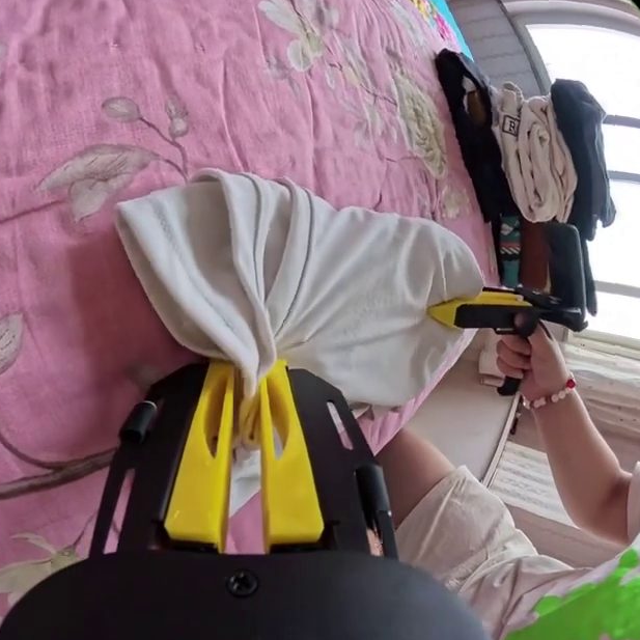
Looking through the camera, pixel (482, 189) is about 72.4 centimeters away.
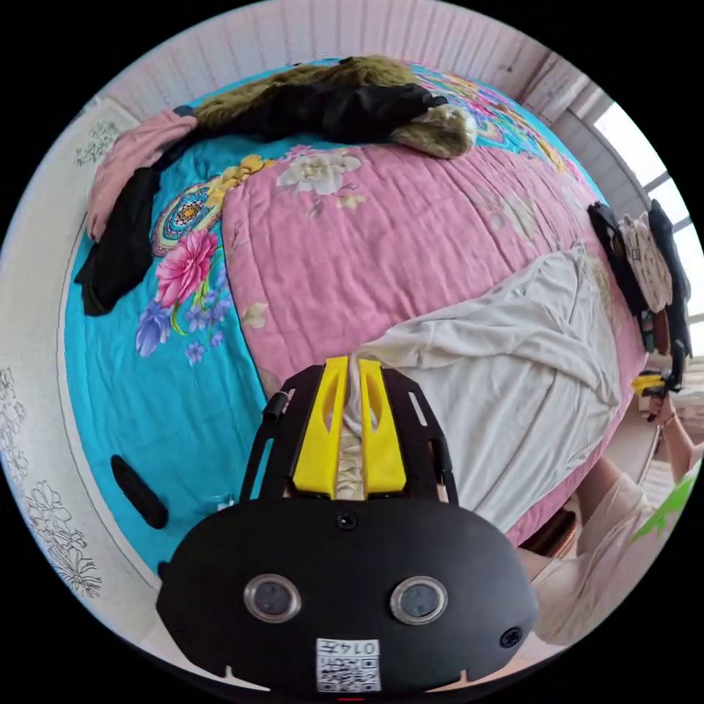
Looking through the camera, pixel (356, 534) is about 4.3 centimeters away.
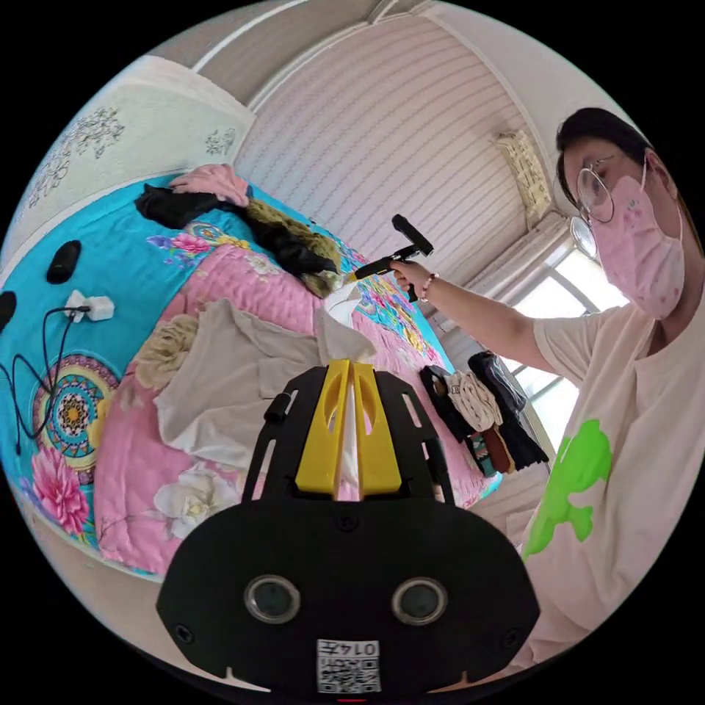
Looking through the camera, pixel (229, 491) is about 26.0 centimeters away.
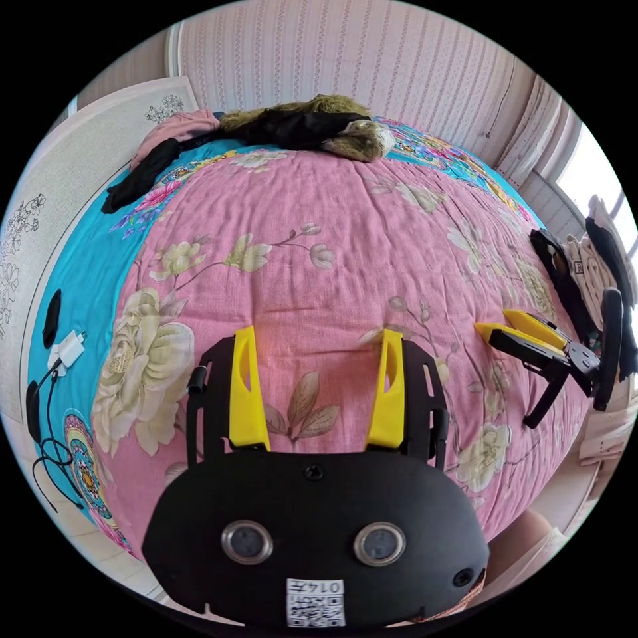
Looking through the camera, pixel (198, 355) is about 17.7 centimeters away.
